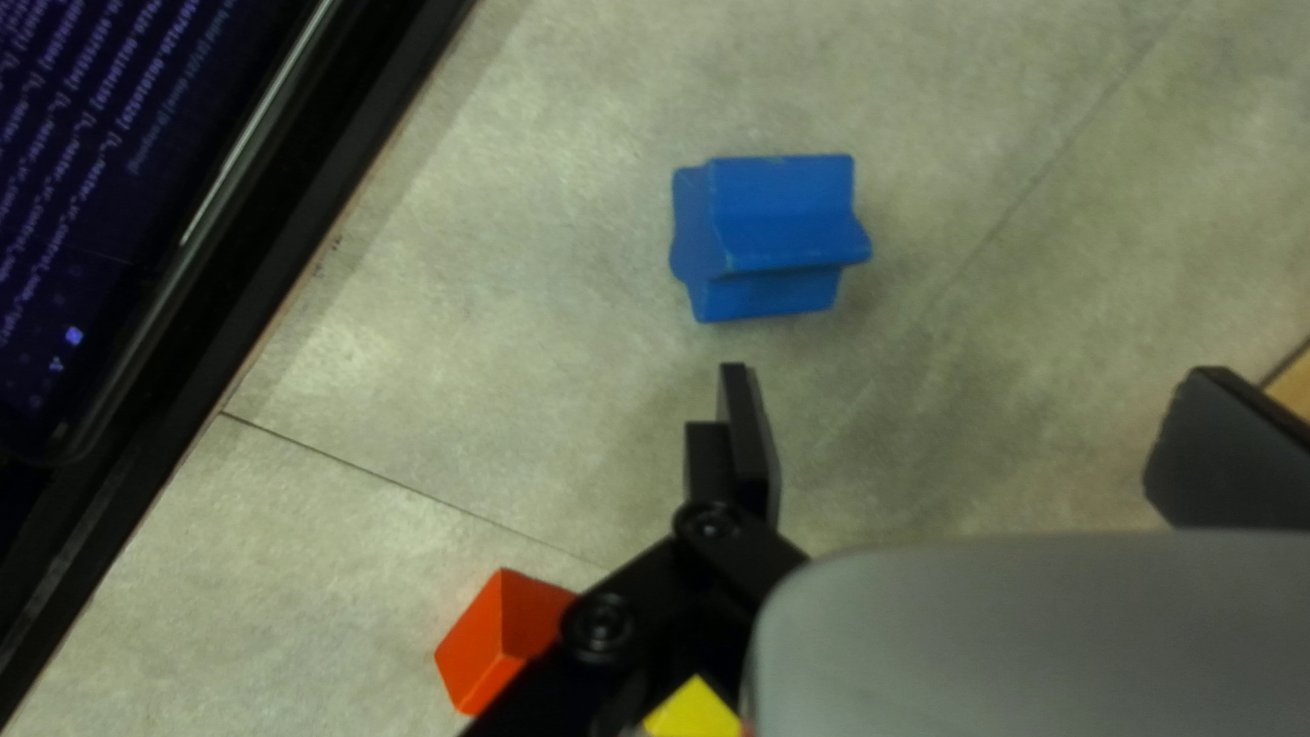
Prompt: Would a person carrying the blue block @ (771,236) over to the red block @ (502,633) have to move it toward the right or the left side of the photo? Return JSON.
Response: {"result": "left"}

Prompt: To get the blue block @ (771,236) to the red block @ (502,633), which way does it have to go in the frame: down or up? Return JSON.
Response: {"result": "down"}

Prompt: Is the width of the blue block @ (771,236) larger than 3 cm? Return JSON.
Response: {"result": true}

